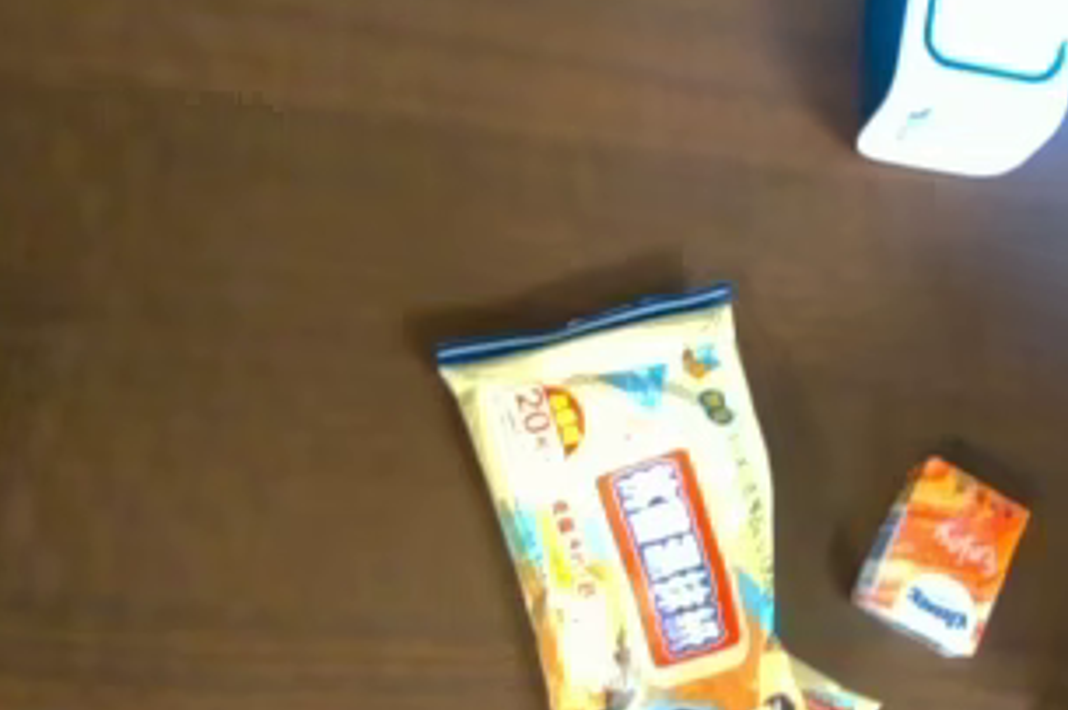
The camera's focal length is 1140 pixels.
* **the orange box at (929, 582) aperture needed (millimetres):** 58
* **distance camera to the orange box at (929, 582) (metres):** 0.513
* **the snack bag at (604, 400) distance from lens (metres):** 0.500
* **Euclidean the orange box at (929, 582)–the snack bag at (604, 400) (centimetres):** 17.1
